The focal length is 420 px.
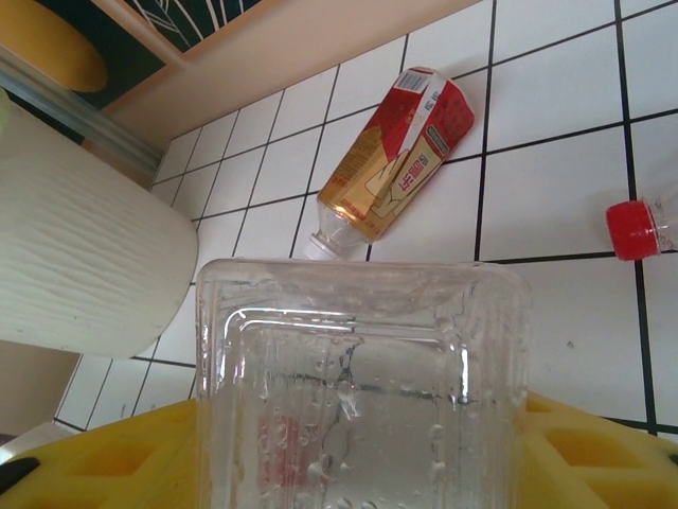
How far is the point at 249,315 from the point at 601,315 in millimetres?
247

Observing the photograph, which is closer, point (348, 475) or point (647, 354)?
point (348, 475)

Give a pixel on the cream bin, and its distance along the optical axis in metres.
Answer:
(85, 255), 0.431 metres

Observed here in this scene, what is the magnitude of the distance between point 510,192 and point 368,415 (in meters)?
0.290

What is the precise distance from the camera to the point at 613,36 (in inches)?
12.67

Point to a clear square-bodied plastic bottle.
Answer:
[360, 361]

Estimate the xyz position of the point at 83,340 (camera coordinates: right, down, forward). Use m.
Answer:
(-0.297, 0.095, 0.482)

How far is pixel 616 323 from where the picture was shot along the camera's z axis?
243 mm

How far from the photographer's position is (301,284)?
7.5 cm

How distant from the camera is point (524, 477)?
6.3 centimetres

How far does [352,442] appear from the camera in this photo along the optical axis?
7.0cm

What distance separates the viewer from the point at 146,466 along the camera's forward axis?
0.062m

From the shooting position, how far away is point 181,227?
554mm

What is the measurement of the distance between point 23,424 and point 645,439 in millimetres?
811

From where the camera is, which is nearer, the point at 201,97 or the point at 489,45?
the point at 489,45

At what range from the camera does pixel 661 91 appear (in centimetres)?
28.3

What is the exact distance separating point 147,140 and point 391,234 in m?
0.627

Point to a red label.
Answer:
[398,158]

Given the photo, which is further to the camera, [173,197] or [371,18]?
[173,197]

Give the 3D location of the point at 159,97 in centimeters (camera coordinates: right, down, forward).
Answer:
(-29.2, -26.3, 67.7)
